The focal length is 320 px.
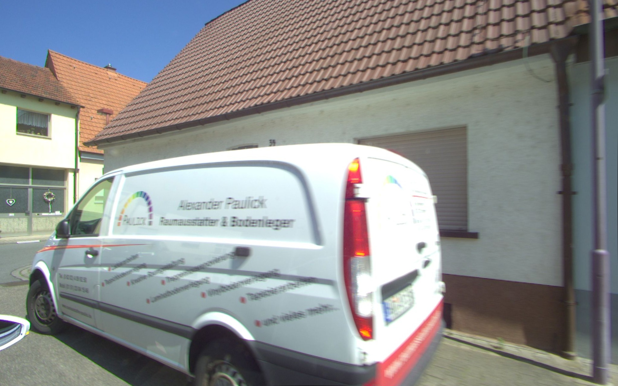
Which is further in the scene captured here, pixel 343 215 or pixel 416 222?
pixel 416 222

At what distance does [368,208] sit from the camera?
1.57 meters

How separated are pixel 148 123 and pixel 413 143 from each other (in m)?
6.60

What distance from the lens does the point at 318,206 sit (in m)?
1.63

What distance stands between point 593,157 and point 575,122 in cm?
40

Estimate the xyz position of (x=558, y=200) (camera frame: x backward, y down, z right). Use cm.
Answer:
(-343, 2, 271)

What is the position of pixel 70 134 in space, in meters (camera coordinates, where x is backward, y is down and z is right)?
(-16.40, -3.20, -12.37)

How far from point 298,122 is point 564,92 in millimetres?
3503

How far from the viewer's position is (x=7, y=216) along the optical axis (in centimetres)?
1468

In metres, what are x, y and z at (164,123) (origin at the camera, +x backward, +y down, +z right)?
(-7.35, -1.70, -3.38)

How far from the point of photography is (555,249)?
3.45 m

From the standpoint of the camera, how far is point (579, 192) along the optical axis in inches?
133

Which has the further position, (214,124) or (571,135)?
(214,124)

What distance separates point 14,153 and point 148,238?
17.4 meters

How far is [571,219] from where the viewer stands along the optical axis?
329 cm

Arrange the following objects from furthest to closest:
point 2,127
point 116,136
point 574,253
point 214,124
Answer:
point 2,127, point 116,136, point 214,124, point 574,253

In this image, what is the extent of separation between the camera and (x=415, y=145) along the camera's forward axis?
4.44m

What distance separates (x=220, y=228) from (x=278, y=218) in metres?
0.56

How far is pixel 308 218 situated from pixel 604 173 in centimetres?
288

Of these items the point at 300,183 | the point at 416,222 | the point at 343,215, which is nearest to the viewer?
the point at 300,183

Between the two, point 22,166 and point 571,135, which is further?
point 22,166

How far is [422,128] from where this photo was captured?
425cm

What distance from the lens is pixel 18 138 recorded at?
14.7 m
